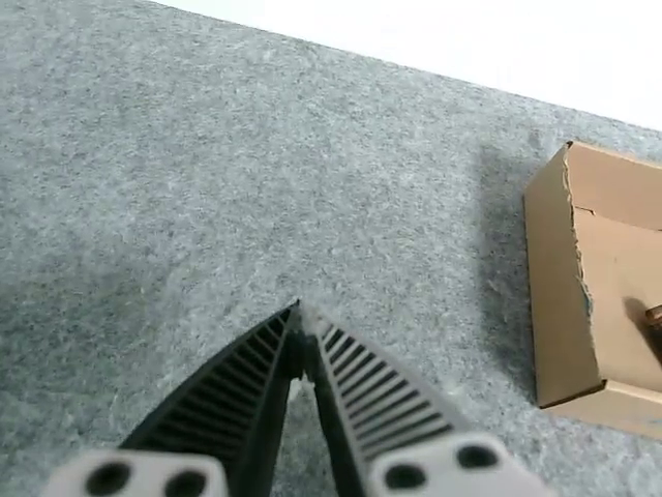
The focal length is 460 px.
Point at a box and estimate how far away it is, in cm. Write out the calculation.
Position in the image: (563, 300)
Edges: (592, 146), (592, 421)
Size in pixels = 421 − 146 = 275 px
True size ≈ 15.5 cm
Depth = focal length × true size ÷ size in pixels = 460 × 15.5 ÷ 275 = 25.9 cm
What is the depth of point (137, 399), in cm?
20.8
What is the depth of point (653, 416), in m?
0.218
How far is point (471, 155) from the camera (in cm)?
33.2
